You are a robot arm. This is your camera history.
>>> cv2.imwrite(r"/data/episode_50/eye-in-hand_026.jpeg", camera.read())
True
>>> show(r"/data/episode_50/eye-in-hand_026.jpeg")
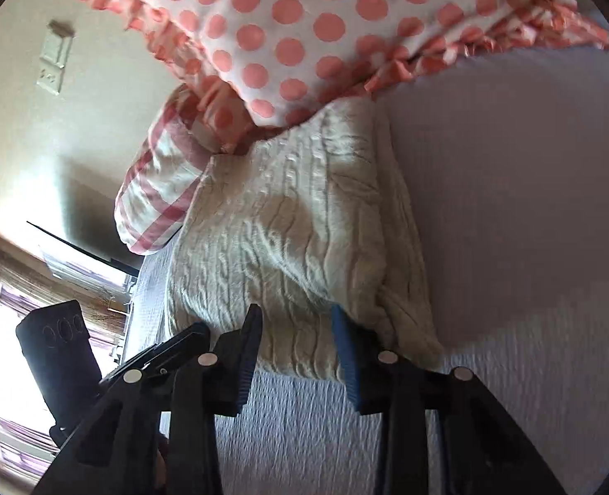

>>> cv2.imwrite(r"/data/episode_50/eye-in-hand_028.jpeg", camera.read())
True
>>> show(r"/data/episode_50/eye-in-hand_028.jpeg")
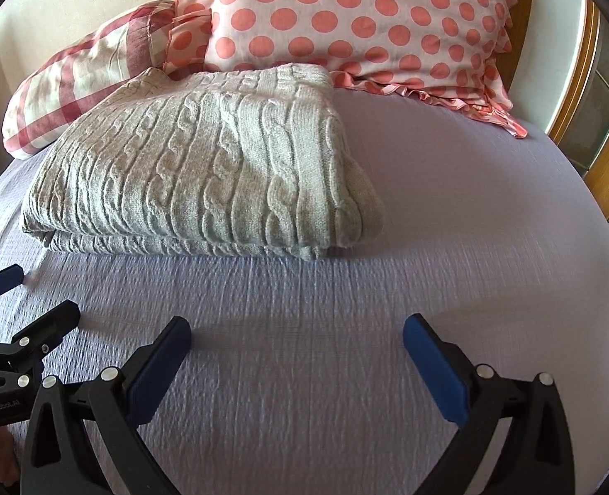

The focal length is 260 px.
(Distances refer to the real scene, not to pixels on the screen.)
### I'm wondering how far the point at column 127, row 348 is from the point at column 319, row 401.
9.6 centimeters

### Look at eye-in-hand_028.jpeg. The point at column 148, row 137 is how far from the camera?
11.2 centimeters

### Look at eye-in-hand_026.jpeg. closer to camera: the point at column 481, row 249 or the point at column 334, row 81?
The point at column 481, row 249

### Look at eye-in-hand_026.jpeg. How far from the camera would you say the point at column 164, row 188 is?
34.2 centimeters

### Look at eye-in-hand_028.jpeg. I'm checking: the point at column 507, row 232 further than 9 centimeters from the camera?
Yes

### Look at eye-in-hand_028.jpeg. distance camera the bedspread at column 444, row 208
15.3 centimeters

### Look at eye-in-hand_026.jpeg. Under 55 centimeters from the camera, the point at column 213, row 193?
Yes

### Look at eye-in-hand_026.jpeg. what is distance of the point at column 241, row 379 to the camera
7.3 centimeters

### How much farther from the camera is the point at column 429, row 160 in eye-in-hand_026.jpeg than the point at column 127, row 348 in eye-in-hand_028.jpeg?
5.8 centimeters

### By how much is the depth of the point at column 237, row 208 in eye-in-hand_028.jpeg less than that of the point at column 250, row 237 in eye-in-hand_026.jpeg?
5.9 centimeters

